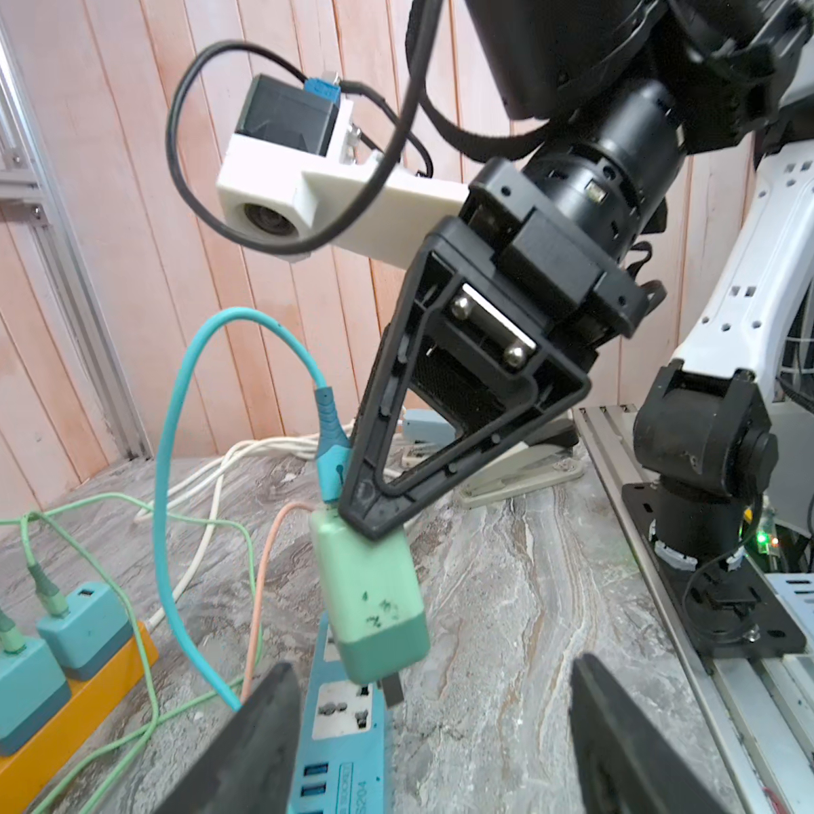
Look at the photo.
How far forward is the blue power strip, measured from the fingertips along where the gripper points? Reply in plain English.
Measured along the approach axis, the fingertips are short of the blue power strip by 8.3 cm.
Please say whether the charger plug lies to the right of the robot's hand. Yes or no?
no
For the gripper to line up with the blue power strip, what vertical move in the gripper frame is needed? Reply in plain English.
In gripper coordinates, the vertical delta from the gripper's pointing axis to the blue power strip is 17.4 cm down.
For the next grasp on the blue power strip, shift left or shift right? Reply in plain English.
To grasp the blue power strip, the jaws have to slide left.
